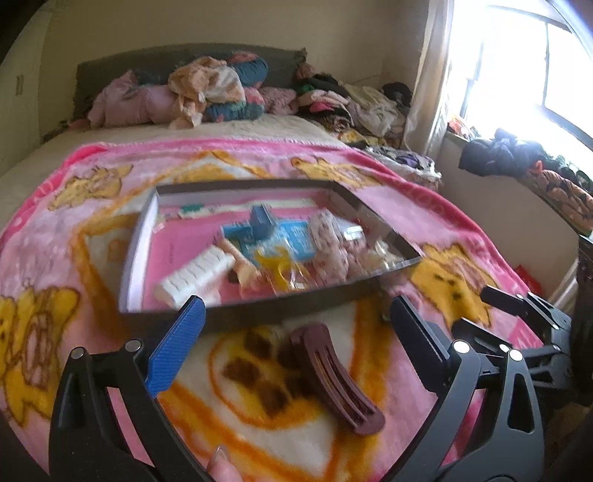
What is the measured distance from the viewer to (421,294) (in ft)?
0.786

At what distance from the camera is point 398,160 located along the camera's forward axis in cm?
130.9

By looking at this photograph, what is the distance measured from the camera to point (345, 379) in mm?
148

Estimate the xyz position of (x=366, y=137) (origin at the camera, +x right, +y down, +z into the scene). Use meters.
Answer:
(0.535, -0.744, 1.562)

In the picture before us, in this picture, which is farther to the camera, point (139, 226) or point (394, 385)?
point (139, 226)

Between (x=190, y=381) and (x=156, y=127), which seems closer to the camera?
(x=190, y=381)

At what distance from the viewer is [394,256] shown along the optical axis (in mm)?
225

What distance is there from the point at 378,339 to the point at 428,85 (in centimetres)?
193.1

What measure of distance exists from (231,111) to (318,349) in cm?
114.8

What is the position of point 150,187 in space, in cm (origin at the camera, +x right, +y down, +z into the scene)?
(-26.3, -8.8, 34.4)

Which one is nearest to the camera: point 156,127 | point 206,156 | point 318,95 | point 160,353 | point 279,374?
point 160,353

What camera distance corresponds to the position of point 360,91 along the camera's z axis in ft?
5.249

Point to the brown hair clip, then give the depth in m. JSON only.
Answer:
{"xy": [333, 374], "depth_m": 0.149}

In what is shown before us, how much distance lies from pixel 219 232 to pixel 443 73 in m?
1.912

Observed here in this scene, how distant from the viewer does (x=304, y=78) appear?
1.548m

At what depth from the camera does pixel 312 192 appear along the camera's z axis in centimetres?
39.2

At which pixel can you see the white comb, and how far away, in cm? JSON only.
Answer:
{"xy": [195, 274], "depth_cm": 16.6}

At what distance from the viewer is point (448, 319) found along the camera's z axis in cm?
21.0

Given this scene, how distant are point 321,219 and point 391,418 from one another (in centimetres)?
20.7
